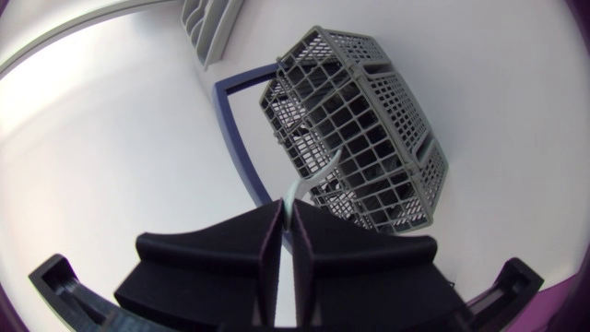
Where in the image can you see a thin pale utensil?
(297,189)

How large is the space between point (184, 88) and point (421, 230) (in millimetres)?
863

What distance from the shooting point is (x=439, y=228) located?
0.250 m

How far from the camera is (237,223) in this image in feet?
0.216

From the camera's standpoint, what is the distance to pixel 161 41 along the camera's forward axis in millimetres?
786

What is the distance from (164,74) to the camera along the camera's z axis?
2.367 feet

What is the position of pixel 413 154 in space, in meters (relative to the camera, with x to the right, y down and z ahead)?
(0.114, 0.004, 0.163)

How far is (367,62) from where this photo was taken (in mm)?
180

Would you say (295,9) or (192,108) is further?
(192,108)

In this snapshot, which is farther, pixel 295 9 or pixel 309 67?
pixel 295 9

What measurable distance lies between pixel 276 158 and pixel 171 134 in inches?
15.43

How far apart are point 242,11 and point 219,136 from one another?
43.4 centimetres

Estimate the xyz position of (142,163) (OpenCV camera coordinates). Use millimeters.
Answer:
(-458, 42, 552)

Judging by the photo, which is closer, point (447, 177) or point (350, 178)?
point (350, 178)

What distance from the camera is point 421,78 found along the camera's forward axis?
0.212 meters

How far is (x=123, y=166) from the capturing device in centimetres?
51.6

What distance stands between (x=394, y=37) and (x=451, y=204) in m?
0.247

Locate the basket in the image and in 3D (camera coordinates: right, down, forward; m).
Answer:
[368, 137], at (0.072, -0.011, 0.174)

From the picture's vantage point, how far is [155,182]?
552mm
